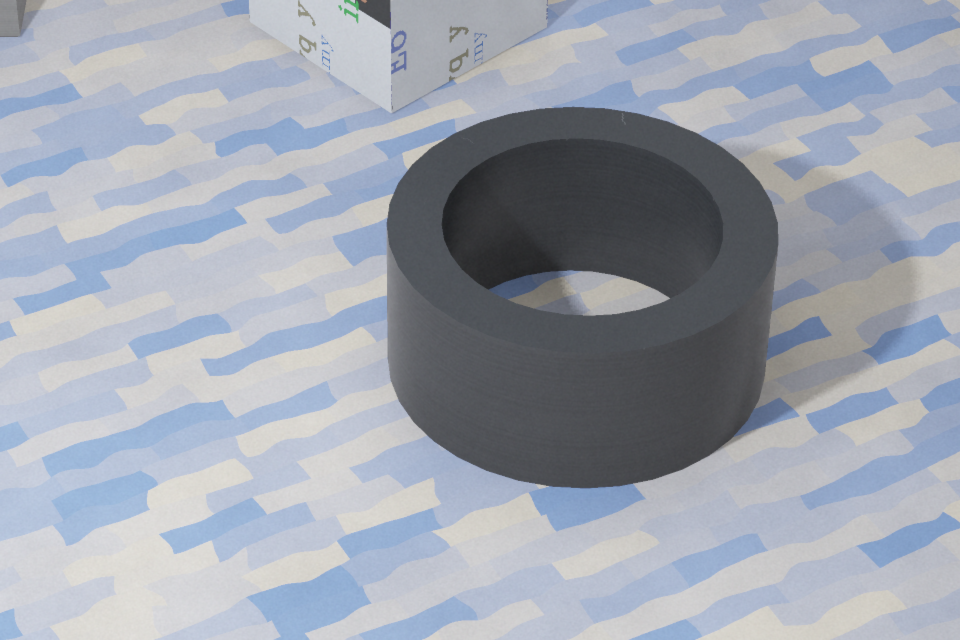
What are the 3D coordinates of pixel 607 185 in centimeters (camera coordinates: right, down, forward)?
(3.6, -3.8, 82.7)

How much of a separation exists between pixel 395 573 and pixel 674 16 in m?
0.27

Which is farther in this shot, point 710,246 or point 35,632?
point 710,246

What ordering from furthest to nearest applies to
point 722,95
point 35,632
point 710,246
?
point 722,95 → point 710,246 → point 35,632

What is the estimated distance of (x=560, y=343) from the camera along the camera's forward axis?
2.466 feet

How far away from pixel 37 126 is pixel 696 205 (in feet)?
0.71

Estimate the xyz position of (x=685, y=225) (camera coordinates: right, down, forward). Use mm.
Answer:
(57, -26, 819)

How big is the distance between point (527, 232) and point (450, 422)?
0.256 ft

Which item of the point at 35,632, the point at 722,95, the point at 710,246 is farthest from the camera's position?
the point at 722,95

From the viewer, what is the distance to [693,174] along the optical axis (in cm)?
80.6

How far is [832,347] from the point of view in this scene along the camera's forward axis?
0.82 metres

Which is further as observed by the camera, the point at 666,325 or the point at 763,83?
the point at 763,83

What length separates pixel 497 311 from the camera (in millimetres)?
761

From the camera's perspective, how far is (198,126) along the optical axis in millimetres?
899

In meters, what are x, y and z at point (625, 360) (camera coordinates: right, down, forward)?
(0.037, 0.010, 0.752)

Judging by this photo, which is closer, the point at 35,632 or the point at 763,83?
the point at 35,632

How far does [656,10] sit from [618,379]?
227 millimetres

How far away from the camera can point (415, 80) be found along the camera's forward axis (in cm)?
90.5

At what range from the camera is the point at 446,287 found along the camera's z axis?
76.8 cm

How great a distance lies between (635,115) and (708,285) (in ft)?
0.25

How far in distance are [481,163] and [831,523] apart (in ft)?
0.46

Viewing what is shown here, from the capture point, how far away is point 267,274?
84.6 centimetres

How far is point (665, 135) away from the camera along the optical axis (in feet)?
2.69
